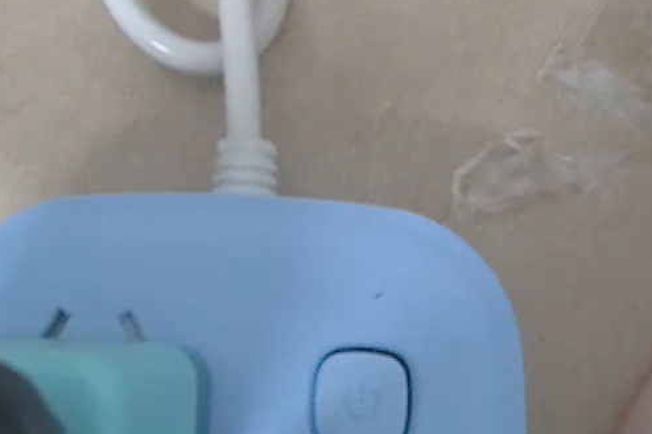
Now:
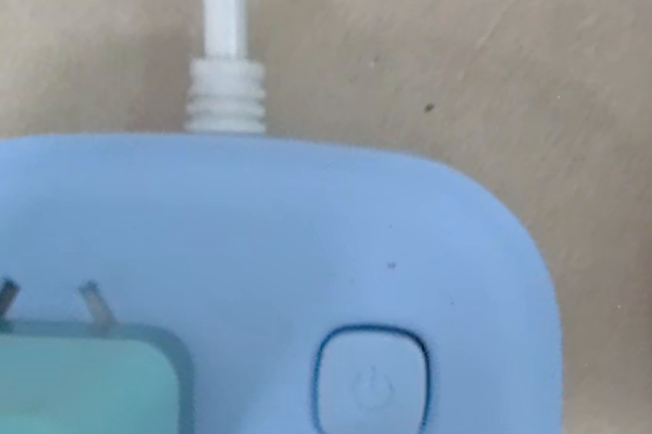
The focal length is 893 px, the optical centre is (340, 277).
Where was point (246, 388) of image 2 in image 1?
moved
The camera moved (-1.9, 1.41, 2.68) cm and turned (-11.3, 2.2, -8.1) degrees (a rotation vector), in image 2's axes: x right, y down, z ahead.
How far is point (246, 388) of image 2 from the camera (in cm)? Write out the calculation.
In image 1: it moved, so can't triangulate
Estimated depth ≈ 11.9 cm
